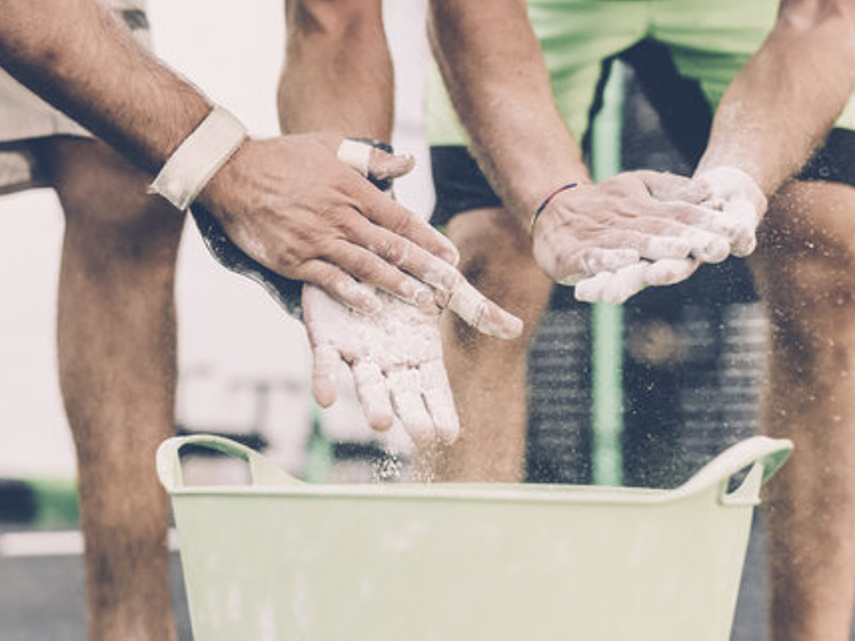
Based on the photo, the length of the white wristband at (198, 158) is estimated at 7.3 centimetres.
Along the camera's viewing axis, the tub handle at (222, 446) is 115.1 centimetres out.
